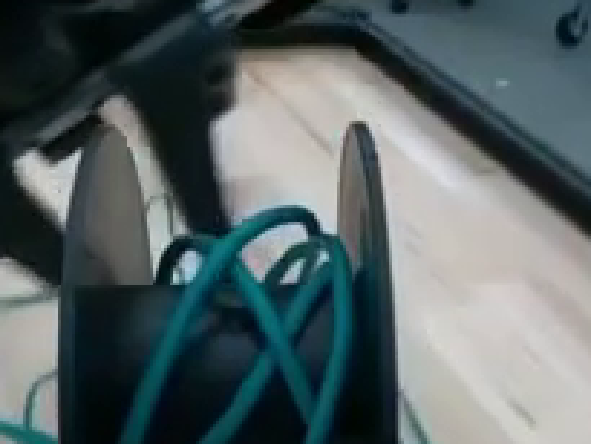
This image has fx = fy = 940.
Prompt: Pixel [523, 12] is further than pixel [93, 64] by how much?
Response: 137.9 in

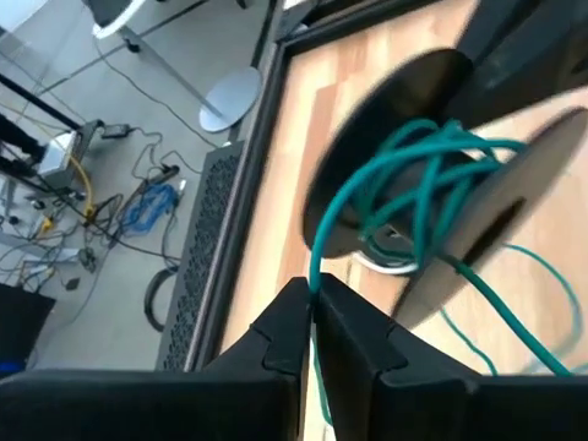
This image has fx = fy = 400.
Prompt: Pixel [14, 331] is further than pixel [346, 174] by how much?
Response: 73.9 in

